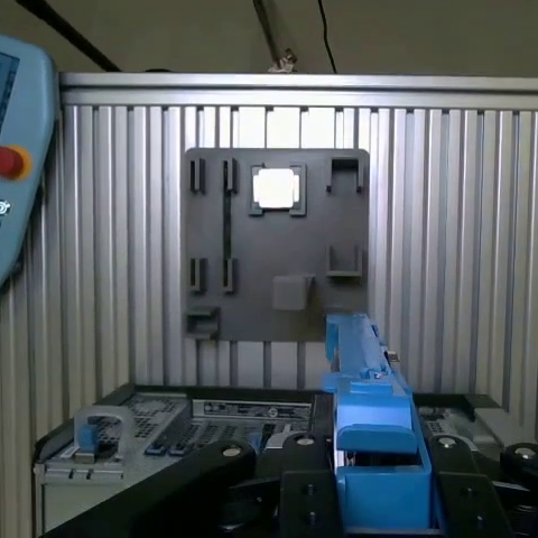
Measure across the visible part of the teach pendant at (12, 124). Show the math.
True span ≈ 24.3 cm
Endpoints: (12, 38), (12, 270)
Span in pixels = 270 − 38 = 232 px
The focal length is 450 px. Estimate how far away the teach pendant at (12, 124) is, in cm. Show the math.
Depth = focal length × true span ÷ span in pixels = 450 × 24.3 ÷ 232 = 47.1 cm
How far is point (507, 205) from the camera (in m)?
0.505
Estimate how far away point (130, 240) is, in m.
0.503
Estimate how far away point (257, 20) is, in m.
1.269
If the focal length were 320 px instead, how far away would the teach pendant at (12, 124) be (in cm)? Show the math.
Depth = focal length × true span ÷ span in pixels = 320 × 24.3 ÷ 232 = 33.5 cm
